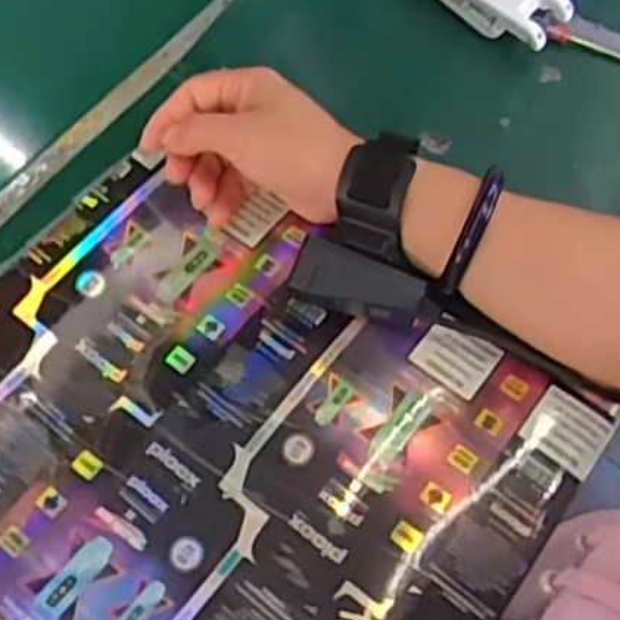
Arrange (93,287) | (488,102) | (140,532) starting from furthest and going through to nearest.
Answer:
1. (488,102)
2. (93,287)
3. (140,532)

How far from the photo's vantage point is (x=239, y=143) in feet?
1.412

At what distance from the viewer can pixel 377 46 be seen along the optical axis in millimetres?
545

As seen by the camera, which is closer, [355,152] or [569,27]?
[355,152]

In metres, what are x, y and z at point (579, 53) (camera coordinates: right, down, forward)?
(0.171, -0.163, 0.528)

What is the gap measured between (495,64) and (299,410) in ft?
0.854

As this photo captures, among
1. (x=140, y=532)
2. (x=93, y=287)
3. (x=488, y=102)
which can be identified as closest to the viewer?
(x=140, y=532)

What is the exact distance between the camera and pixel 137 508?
0.422 metres

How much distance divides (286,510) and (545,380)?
14.8 cm

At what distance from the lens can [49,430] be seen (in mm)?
438

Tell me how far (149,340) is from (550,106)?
281 millimetres

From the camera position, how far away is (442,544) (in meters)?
0.408

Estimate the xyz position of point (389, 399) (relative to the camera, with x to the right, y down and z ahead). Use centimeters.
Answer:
(4.1, 4.6, 44.2)

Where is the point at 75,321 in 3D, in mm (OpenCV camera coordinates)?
(-127, 6, 460)

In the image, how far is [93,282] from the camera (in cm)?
46.9

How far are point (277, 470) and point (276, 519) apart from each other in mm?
24

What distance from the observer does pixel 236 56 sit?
0.528m

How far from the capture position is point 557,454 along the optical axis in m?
0.426

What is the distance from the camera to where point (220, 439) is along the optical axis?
1.430ft

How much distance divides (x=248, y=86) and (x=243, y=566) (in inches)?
9.54

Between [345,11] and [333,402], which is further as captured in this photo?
[345,11]

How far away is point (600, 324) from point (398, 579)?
0.519ft
